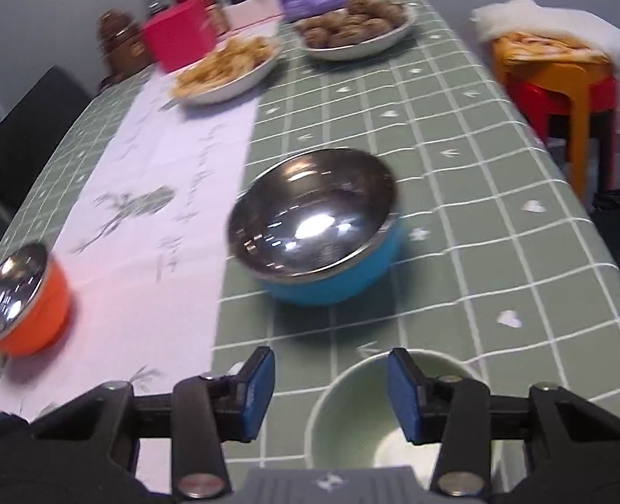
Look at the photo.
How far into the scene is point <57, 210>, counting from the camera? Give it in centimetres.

I'd say 62.0 centimeters.

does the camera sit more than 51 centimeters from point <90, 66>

yes

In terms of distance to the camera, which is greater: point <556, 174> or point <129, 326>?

Point <129, 326> is the farther one.

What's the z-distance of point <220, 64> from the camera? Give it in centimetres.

Estimated at 66.0 centimeters.

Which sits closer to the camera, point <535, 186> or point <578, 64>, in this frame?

Closer: point <535, 186>

